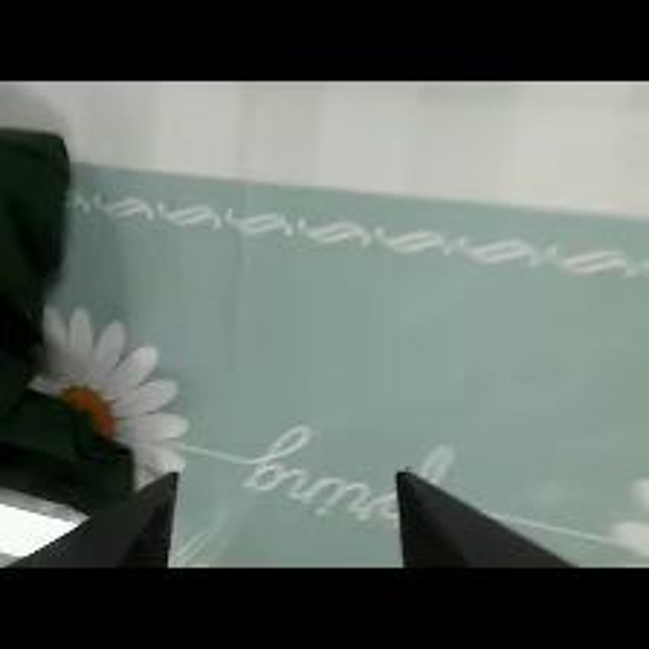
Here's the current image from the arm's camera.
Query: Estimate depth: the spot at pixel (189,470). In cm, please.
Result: 34.1
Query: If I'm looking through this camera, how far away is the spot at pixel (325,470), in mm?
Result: 315
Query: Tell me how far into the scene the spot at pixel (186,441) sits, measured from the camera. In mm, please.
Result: 338
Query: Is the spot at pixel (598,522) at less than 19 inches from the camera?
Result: Yes.
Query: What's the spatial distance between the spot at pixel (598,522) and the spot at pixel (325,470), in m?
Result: 0.118
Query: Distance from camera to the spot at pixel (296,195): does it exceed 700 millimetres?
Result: No.
